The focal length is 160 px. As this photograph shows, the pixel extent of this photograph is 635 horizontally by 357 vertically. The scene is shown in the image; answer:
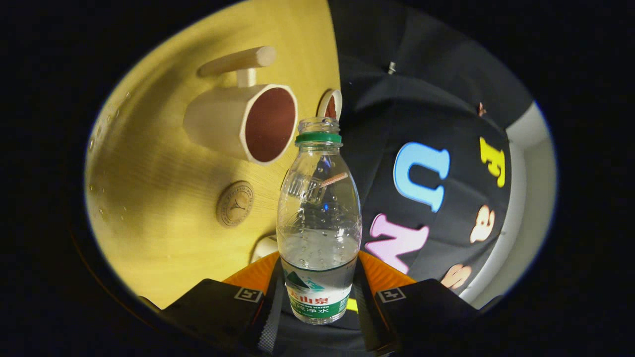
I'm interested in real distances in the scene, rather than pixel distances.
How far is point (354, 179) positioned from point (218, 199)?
1.831 ft

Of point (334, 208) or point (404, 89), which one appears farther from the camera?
point (404, 89)

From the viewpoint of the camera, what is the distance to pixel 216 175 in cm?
20.5

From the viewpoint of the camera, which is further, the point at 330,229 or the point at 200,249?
the point at 200,249

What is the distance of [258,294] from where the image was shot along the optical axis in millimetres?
67

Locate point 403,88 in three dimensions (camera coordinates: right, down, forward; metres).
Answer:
(0.480, -0.649, 0.702)

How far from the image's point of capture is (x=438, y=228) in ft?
1.907

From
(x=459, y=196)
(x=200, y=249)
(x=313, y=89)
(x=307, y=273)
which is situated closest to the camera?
(x=307, y=273)

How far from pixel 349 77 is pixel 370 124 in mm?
412

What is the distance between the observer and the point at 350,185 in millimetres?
107

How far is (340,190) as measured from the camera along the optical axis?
10.2 cm

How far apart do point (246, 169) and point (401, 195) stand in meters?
0.607

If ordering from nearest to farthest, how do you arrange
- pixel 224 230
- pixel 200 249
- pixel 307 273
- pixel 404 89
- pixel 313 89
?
1. pixel 307 273
2. pixel 200 249
3. pixel 224 230
4. pixel 313 89
5. pixel 404 89

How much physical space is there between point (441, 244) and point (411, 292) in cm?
76.7

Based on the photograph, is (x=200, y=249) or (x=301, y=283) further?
(x=200, y=249)

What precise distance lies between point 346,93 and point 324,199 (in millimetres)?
940

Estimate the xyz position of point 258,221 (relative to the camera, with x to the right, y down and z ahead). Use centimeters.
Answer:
(-14.5, 9.8, 34.8)

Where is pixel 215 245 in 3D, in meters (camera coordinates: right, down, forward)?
(-0.187, 0.122, 0.225)

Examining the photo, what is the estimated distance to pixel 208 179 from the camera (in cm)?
19.2

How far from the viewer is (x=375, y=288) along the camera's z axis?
80 mm

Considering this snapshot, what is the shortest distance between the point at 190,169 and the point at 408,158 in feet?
2.506

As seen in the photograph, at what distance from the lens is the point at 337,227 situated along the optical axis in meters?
0.098

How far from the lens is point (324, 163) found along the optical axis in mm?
104
